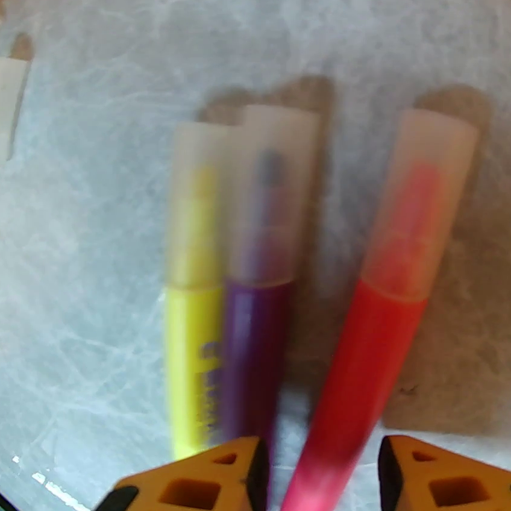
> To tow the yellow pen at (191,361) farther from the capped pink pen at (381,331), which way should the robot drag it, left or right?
Left
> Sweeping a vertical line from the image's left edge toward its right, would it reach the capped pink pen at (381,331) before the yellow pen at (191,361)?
No
